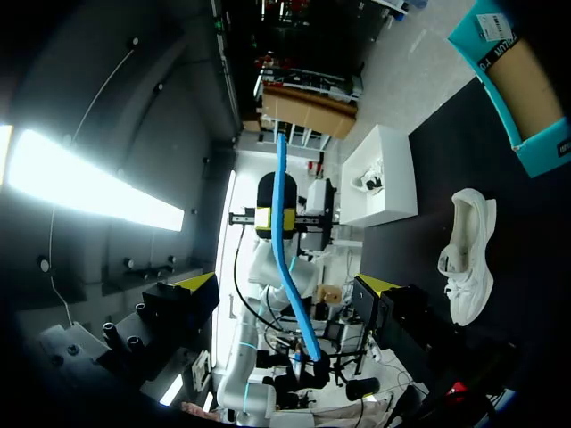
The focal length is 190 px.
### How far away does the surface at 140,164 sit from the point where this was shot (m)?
2.268 metres

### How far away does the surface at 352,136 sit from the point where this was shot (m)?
3.130 metres

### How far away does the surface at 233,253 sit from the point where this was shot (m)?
4.759 metres

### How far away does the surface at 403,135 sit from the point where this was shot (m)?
0.554 metres

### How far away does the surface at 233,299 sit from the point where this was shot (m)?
2.024 metres

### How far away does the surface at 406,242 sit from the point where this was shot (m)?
0.542 metres

